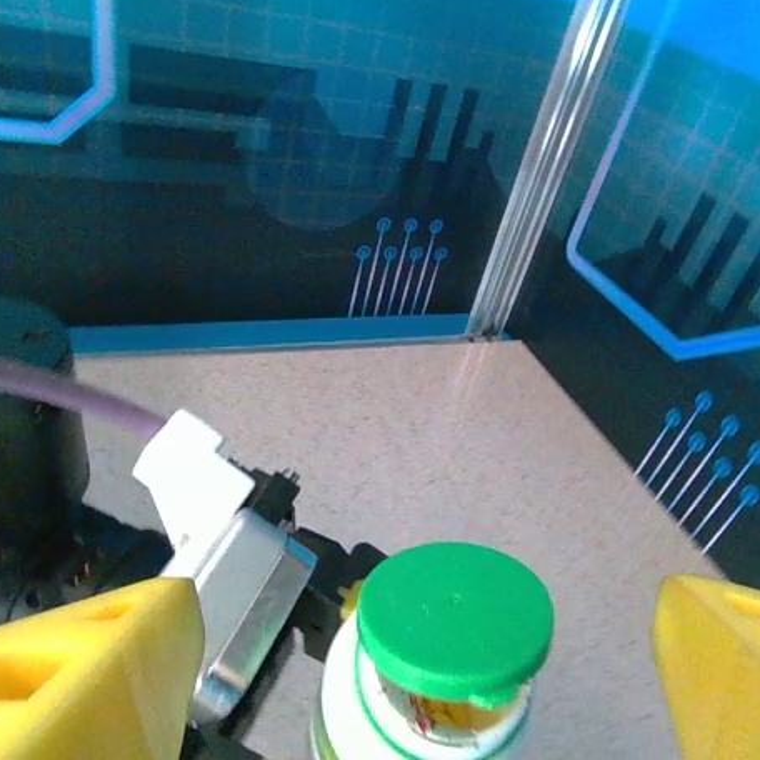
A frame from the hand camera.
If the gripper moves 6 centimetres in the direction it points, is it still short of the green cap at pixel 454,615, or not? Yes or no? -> No
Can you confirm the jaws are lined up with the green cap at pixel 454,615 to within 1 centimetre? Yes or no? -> No
